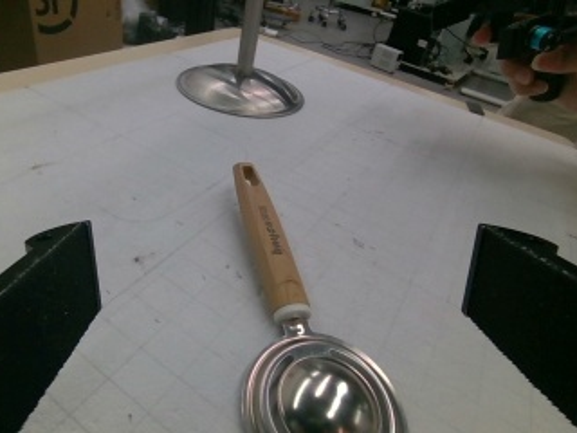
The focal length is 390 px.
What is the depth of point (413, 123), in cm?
46.5
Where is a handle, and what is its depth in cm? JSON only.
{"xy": [287, 304], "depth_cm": 19.9}
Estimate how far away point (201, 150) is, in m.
0.34
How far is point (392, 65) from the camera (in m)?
2.83
